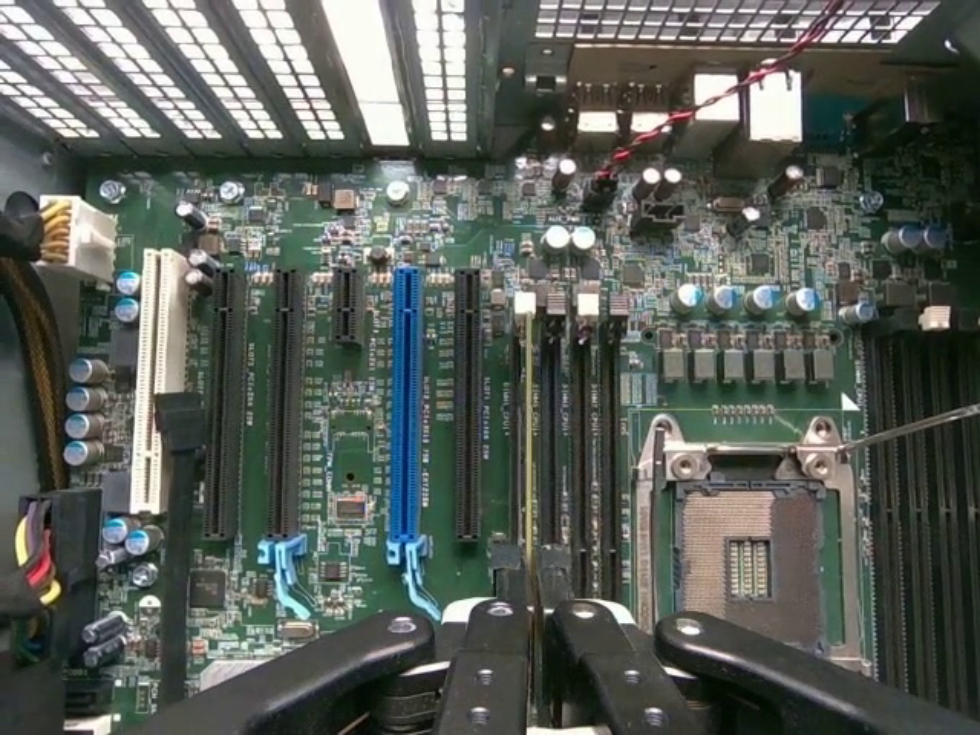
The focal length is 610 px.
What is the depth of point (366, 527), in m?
0.204
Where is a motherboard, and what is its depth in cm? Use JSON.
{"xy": [450, 366], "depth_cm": 20.9}
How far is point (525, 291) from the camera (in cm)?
21.0
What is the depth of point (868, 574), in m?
0.206
